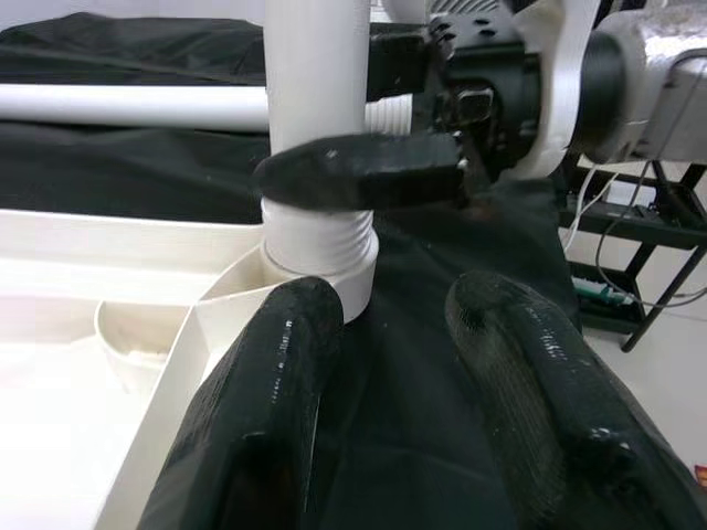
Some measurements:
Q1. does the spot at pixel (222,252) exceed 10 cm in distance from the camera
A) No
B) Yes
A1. B) Yes

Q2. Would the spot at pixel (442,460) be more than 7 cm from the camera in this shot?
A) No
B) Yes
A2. B) Yes

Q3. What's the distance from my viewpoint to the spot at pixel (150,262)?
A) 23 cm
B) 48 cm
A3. A) 23 cm

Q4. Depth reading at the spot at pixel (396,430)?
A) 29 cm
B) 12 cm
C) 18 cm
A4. C) 18 cm

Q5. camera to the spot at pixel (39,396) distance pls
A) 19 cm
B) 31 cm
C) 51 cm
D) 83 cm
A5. A) 19 cm

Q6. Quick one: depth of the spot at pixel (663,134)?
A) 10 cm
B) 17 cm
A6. B) 17 cm

